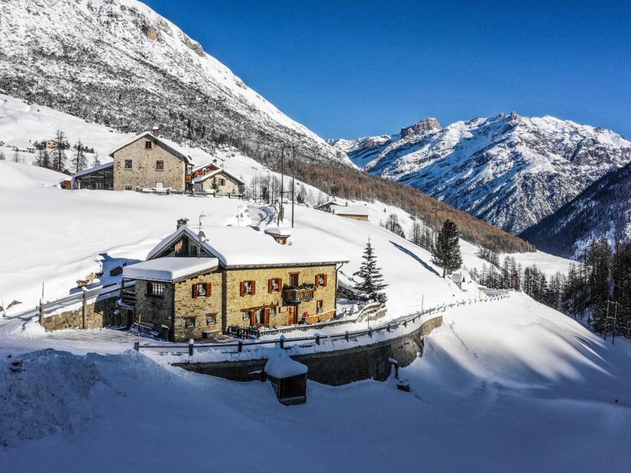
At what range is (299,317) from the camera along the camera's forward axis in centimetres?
3271

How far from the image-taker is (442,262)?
68865 millimetres

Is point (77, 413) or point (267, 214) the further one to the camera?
point (267, 214)

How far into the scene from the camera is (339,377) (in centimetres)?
2375

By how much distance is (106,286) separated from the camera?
31146 millimetres

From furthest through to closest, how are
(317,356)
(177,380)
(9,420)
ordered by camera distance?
(317,356)
(177,380)
(9,420)

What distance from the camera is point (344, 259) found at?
35.5 metres

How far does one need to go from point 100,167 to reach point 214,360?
54689mm

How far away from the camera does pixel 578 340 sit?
1921 inches

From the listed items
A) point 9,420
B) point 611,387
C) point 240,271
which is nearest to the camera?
point 9,420

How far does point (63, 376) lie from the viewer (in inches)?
541

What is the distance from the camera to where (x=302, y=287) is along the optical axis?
104 feet

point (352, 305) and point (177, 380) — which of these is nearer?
point (177, 380)

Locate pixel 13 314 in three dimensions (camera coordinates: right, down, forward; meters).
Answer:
(-18.26, 4.70, 27.19)

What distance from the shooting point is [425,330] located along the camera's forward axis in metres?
35.7

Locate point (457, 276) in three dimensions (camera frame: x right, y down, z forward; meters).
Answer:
(21.62, 6.09, 66.18)

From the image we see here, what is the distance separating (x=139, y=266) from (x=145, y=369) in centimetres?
1246

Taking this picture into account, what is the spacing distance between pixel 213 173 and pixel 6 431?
68.4 m

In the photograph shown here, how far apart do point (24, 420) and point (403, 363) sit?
74.1 feet

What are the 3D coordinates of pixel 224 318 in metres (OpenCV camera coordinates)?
(-5.65, 5.08, 27.55)

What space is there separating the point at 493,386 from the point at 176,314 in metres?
21.9

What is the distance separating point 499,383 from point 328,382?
50.8 ft
